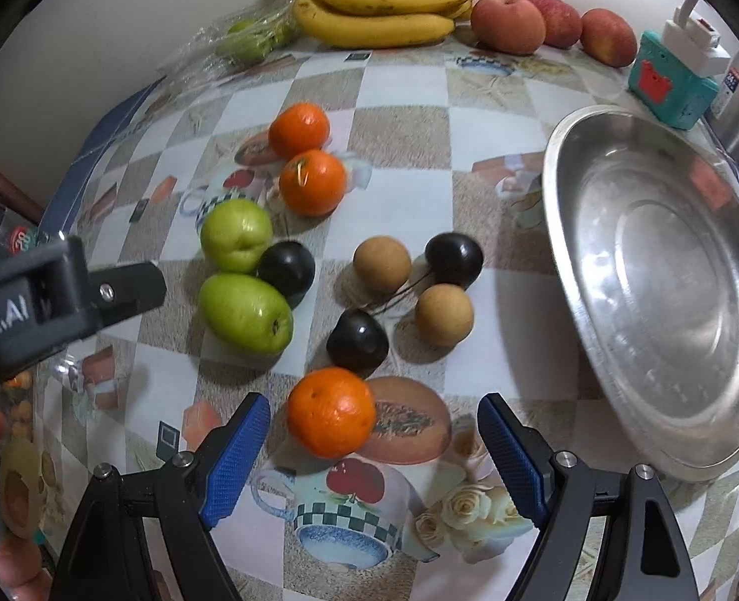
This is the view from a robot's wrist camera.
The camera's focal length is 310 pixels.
The distance from the camera to the steel bowl at x=588, y=281 is 12.8 cm.
Along the depth axis, pixel x=484, y=105 lies beyond pixel x=469, y=400 by 5.1 cm.
Of the pair pixel x=380, y=573 and pixel x=148, y=147, the one farther out is pixel x=148, y=147.
The actual distance between pixel x=465, y=259 and the steel bowl at x=588, y=281 is close to 7.1 cm.
